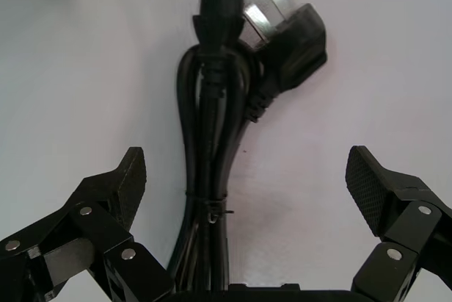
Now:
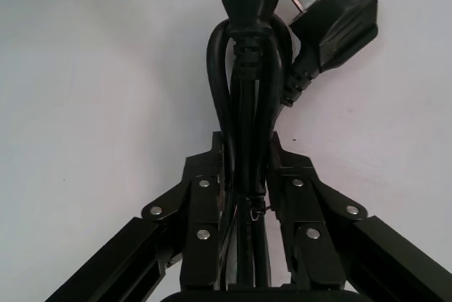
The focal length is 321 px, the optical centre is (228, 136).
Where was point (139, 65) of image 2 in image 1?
[118, 80]
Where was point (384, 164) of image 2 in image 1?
[334, 175]
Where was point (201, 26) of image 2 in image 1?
[175, 48]
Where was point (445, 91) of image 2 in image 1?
[384, 112]
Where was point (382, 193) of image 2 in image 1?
[333, 202]
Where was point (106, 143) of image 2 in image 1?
[84, 151]
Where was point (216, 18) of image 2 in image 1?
[188, 41]
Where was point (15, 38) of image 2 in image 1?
[4, 51]
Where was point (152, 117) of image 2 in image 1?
[129, 128]
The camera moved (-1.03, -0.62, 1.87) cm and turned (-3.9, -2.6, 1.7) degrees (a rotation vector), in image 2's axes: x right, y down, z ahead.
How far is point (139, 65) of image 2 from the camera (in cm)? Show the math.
In image 1: (118, 80)
Lens distortion: small
Corrected for the turn = (118, 80) rotated by (3.9, 2.6, -1.7) degrees = (131, 61)
Disparity in x = 131 - 139 = -8 px, too small to triangulate
Depth by eye ≈ 18.2 cm
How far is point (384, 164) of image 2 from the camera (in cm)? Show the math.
In image 1: (334, 175)
Lens distortion: small
Corrected for the turn = (334, 175) rotated by (3.9, 2.6, -1.7) degrees = (351, 150)
Disparity in x = 351 - 384 = -33 px
Pixels from centre = 351 - 228 = 123 px
Depth = (focal length · move right - pixels from centre · move ahead) / disparity = (321 · (-1.03) - 123 · 1.87) / (-33) = (-330.63 - 230.01) / (-33) = -560.64 / (-33) = 17.0 cm
